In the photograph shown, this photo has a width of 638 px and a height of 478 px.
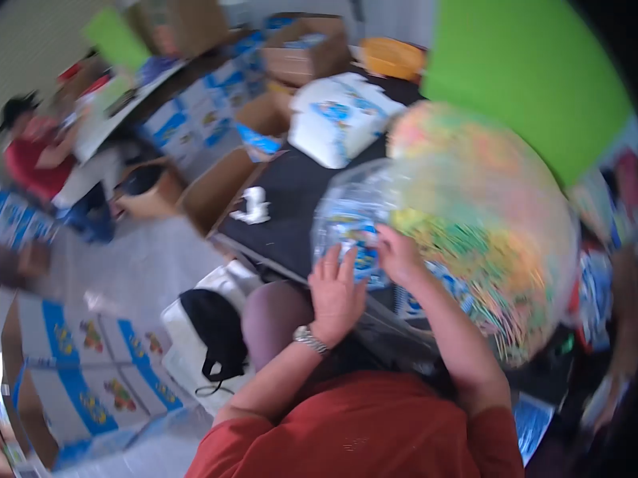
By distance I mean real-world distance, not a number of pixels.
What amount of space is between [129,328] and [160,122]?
3.772 feet

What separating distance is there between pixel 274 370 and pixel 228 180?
853 millimetres

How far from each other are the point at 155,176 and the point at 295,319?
3.566 ft

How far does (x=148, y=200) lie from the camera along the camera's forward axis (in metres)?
1.076

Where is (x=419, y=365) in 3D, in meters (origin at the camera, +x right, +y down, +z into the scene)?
(0.224, 0.264, 0.440)

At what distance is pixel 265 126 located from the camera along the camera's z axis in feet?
3.363

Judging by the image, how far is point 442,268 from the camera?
451mm

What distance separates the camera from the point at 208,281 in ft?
2.291

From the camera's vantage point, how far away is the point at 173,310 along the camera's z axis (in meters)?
0.628

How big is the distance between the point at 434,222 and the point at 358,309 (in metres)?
0.264

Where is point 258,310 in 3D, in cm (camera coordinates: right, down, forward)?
(-10.3, 12.5, 40.2)

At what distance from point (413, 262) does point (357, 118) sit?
40.5cm

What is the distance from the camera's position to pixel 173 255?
115.9 cm

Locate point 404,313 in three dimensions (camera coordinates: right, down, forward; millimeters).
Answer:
(164, 137, 428)

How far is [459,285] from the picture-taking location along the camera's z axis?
436 millimetres

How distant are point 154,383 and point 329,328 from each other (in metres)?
0.733

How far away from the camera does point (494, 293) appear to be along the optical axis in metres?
0.428

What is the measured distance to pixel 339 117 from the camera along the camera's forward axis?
1.848 feet
